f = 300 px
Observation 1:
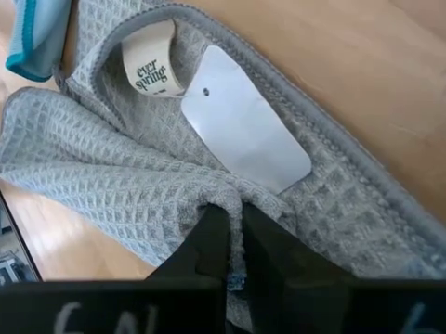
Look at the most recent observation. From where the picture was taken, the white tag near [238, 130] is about 10.9 cm away.
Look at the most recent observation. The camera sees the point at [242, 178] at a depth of 10.9 cm.
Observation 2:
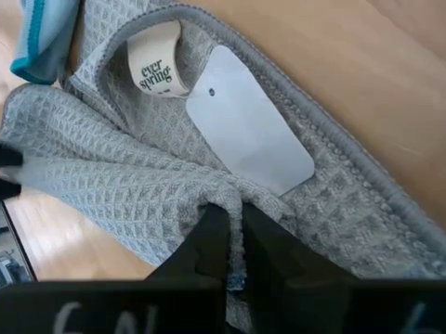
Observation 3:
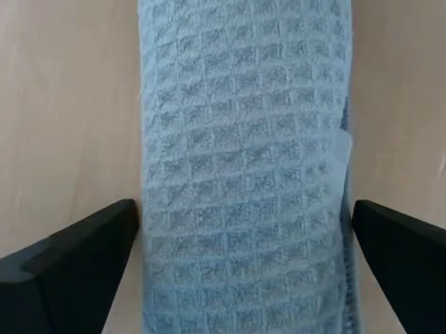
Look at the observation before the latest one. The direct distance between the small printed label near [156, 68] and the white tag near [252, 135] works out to 5.1 cm.
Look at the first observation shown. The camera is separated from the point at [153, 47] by 12.4 cm.
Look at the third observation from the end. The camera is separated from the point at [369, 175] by 8.4 cm.
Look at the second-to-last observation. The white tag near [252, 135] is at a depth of 10.6 cm.
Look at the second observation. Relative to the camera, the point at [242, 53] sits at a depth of 10.2 cm.
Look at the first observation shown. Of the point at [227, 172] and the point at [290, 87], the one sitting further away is the point at [227, 172].
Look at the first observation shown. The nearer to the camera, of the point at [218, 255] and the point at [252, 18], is the point at [218, 255].
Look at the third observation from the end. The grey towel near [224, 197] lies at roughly 9.9 cm from the camera.
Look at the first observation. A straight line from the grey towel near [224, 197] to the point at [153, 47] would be 7.2 cm long.
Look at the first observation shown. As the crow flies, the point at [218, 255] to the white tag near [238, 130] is 5.5 cm.
